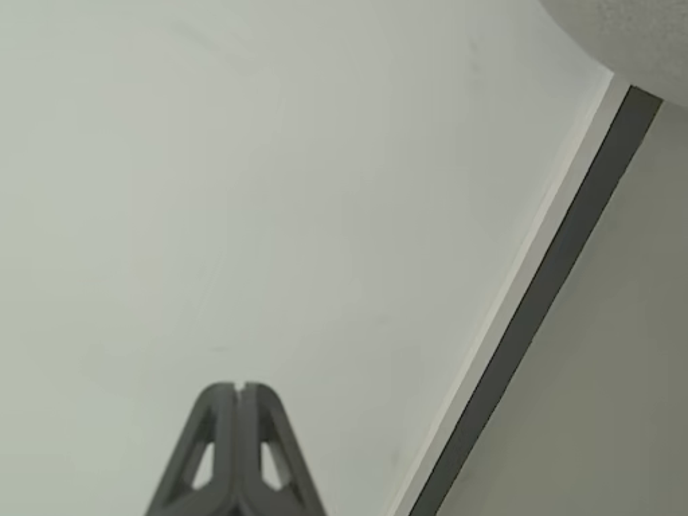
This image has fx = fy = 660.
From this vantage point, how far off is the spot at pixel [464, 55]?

27.4 in

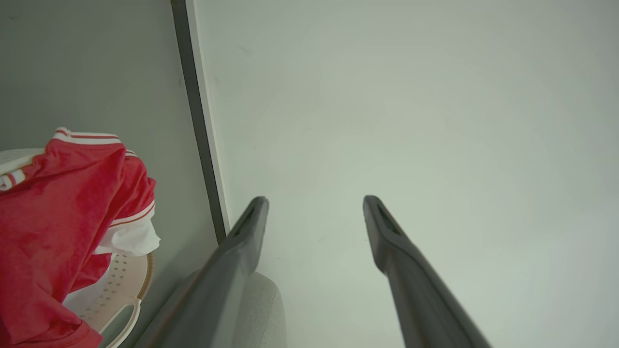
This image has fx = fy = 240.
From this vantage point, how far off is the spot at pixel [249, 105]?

28.0 in

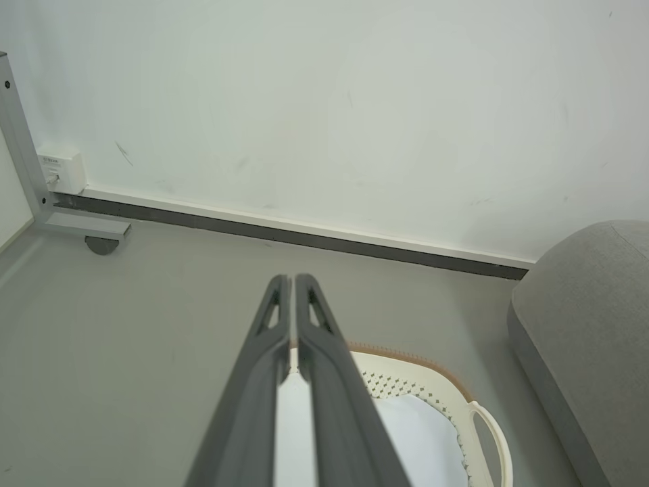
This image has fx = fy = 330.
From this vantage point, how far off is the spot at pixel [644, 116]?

28.4 in

